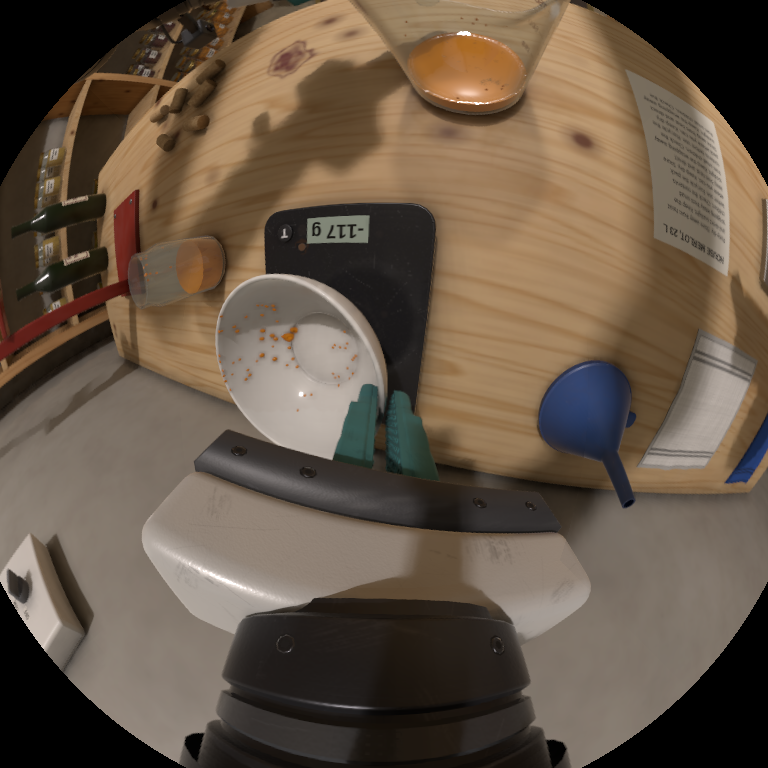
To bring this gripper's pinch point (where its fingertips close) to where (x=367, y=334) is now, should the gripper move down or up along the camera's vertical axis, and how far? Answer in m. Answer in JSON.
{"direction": "up", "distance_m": 0.041}

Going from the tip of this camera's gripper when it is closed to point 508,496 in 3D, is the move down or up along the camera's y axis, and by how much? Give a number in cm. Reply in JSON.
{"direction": "down", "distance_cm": 2.4}

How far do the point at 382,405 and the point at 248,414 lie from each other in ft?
0.44

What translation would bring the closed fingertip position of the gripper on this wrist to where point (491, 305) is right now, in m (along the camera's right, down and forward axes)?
(0.095, -0.082, 0.021)

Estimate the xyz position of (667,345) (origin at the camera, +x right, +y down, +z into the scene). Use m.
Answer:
(0.293, -0.040, 0.151)

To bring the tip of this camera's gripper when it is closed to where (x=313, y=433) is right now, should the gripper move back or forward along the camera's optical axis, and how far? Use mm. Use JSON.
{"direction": "forward", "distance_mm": 41}

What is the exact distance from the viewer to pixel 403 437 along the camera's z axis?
12.0 cm

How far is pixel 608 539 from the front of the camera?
0.19 meters

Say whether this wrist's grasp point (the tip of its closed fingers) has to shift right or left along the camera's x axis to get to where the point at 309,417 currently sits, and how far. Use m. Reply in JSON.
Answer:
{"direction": "left", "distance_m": 0.068}

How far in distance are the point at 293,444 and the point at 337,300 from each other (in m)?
0.14

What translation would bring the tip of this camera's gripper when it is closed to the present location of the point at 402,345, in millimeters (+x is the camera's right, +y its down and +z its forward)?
(18, -48, 46)

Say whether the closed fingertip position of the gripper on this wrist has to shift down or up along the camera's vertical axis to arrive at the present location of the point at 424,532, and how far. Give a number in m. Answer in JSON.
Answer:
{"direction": "down", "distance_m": 0.021}

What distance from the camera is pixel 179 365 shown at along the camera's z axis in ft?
1.32

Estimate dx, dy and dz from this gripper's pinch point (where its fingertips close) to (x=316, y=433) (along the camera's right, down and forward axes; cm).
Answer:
(-5.9, 3.1, 4.1)

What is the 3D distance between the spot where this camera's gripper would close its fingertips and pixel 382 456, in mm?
160

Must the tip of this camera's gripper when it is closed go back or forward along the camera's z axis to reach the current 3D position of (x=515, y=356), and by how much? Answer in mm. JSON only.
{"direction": "forward", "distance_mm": 35}

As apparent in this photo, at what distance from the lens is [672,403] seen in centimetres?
16.9

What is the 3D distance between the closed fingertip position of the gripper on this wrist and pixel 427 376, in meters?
0.09

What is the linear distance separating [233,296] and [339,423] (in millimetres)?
136

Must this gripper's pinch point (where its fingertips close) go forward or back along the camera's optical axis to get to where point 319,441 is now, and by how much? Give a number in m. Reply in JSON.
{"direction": "forward", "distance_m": 0.034}
